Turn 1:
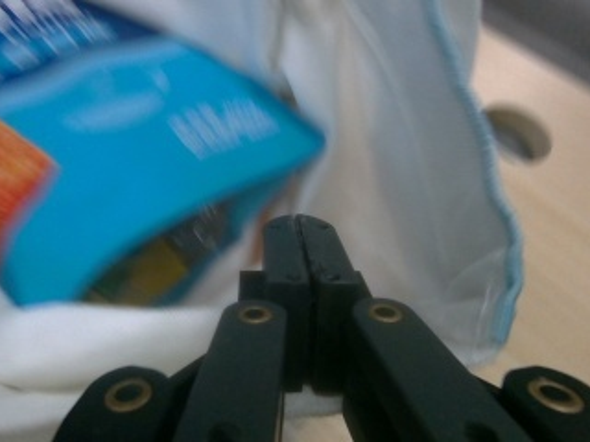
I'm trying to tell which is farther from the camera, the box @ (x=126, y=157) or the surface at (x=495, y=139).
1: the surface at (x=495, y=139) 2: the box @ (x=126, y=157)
1
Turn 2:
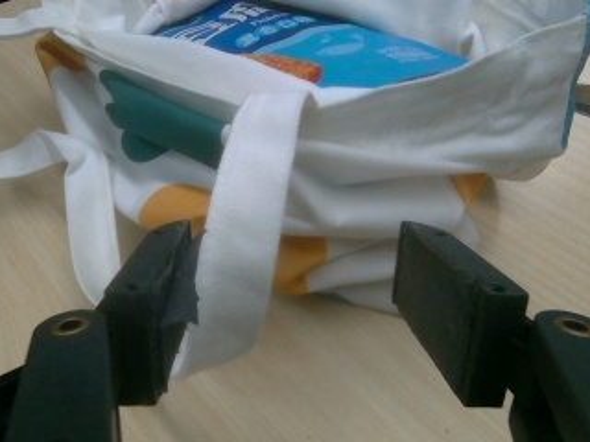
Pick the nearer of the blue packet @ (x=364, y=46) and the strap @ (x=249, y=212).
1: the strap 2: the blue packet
1
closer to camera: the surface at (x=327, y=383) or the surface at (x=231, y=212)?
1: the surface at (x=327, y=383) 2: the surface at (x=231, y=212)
2
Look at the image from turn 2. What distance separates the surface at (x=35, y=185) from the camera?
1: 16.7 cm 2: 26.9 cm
2
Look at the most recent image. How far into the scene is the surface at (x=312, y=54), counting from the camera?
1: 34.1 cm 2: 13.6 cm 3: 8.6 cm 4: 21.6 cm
4
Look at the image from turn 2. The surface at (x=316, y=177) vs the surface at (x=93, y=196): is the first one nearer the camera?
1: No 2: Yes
2
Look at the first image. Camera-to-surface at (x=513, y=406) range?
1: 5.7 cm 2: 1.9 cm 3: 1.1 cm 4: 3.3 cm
1
